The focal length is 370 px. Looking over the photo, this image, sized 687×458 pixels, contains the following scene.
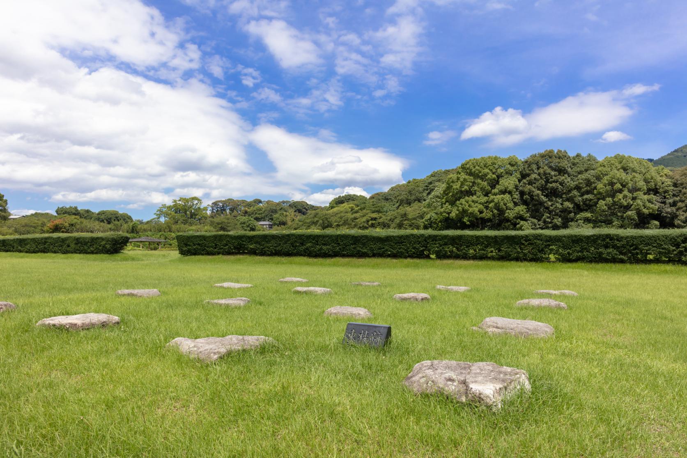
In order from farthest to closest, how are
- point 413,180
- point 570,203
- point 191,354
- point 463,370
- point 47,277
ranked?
point 413,180 → point 570,203 → point 47,277 → point 191,354 → point 463,370

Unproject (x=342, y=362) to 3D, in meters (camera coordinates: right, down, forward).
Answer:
(-0.01, 1.39, 3.83)

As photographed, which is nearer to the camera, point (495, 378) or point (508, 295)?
point (495, 378)

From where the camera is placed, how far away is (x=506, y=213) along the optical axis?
98.4ft

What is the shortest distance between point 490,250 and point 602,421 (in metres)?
17.6

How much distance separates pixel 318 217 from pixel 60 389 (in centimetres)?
6129

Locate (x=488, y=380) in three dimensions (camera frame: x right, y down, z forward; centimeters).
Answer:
(114, 119, 289)

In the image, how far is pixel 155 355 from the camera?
405 centimetres

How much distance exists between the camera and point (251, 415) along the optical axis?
2.78 meters

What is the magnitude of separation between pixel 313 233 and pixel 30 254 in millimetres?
22701

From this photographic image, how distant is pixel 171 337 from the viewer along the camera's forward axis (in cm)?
481

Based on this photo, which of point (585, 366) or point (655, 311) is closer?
point (585, 366)

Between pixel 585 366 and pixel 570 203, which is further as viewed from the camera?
pixel 570 203

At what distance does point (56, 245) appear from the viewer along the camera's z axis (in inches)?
1089

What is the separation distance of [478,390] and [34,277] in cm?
1518

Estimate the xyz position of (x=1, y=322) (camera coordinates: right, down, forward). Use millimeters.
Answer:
(-4974, 1357, 5348)

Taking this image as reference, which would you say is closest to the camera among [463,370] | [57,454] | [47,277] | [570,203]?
[57,454]

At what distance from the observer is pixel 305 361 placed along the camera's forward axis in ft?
12.7

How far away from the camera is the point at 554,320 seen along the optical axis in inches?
247

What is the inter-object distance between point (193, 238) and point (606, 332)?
80.3 feet

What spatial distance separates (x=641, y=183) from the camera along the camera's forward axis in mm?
27797

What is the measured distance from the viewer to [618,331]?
18.8ft

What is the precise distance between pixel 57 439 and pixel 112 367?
1270 millimetres
